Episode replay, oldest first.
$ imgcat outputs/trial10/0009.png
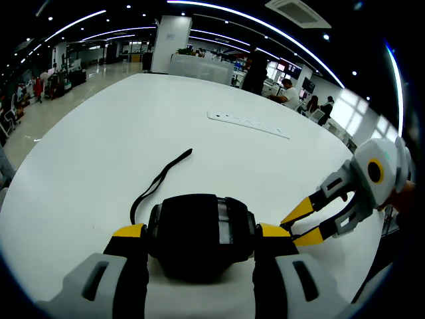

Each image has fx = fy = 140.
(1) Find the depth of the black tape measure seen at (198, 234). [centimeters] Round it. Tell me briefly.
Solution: Looks like 7cm.
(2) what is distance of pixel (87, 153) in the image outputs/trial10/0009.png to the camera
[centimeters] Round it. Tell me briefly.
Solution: Maybe 18cm.
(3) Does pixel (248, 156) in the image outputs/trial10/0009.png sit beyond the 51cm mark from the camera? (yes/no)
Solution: no
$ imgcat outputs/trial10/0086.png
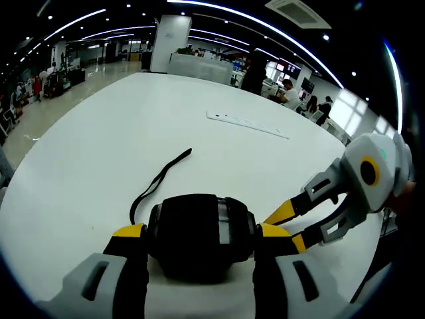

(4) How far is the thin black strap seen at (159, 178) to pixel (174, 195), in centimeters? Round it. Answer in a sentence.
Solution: That's roughly 3cm.
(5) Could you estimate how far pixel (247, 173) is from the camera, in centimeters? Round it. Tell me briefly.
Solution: Estimated at 24cm.
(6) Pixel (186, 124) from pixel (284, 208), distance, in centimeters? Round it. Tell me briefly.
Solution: 27cm
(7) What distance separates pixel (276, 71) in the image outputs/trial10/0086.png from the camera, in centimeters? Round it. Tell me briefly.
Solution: About 394cm.
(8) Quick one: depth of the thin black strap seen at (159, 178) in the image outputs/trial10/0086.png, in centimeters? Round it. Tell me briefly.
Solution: 19cm from the camera.
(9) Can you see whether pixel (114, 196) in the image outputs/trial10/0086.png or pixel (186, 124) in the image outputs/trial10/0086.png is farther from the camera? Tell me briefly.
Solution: Pixel (186, 124) in the image outputs/trial10/0086.png, by depth.
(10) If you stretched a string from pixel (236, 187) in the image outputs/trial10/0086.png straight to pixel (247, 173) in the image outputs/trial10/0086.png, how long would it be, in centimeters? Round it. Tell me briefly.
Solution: Looks like 4cm.
